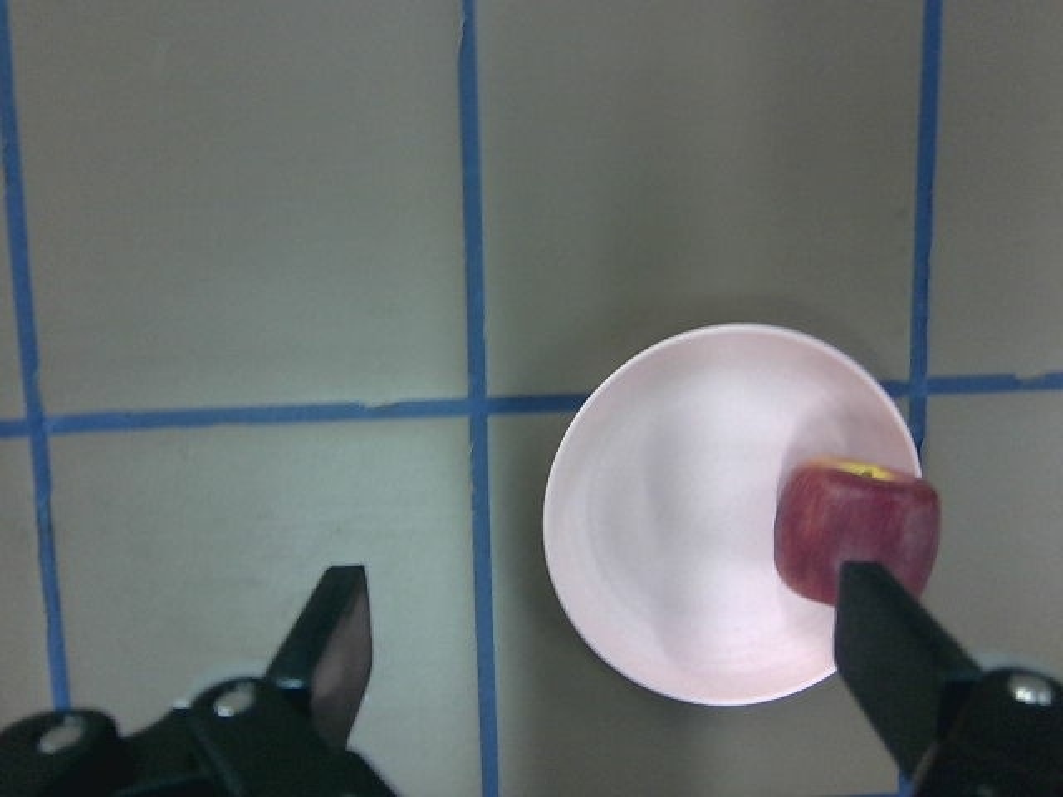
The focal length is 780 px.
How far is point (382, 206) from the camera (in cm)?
40.6
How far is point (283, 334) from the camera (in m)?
0.41
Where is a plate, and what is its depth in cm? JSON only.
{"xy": [676, 455], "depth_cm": 41.8}
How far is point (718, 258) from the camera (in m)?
0.41
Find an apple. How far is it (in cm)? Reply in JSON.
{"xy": [847, 510], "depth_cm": 35.5}
